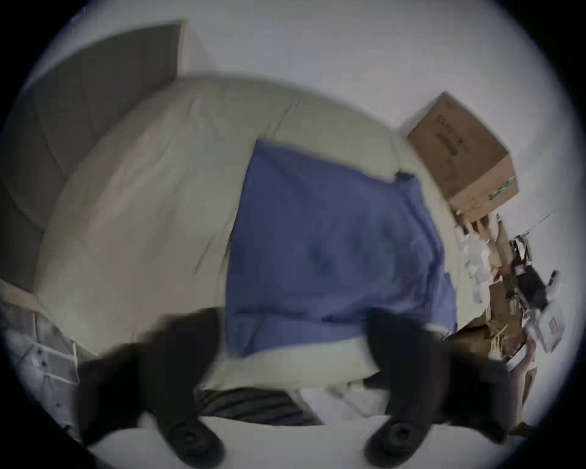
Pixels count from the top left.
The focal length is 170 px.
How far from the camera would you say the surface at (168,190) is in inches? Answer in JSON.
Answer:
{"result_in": 9.8}
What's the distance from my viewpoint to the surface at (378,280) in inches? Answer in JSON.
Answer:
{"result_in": 12.1}
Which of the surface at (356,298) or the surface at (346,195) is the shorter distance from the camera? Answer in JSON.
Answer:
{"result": "surface at (356,298)"}
